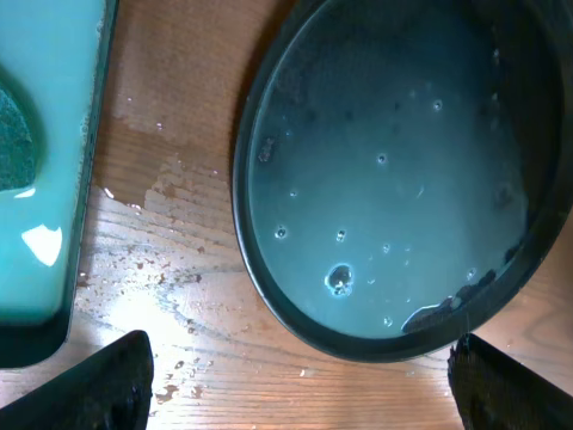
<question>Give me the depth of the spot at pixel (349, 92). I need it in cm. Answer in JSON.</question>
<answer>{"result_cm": 28.1}</answer>
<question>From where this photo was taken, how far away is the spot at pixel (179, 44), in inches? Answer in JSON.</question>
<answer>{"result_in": 9.4}</answer>
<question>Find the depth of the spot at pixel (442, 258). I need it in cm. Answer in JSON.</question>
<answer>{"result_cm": 36.4}</answer>
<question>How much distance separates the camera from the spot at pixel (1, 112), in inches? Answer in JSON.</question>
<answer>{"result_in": 8.2}</answer>
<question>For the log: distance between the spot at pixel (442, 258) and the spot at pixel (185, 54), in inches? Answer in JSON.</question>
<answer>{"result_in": 11.1}</answer>
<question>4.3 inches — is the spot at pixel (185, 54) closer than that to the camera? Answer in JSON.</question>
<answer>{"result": false}</answer>
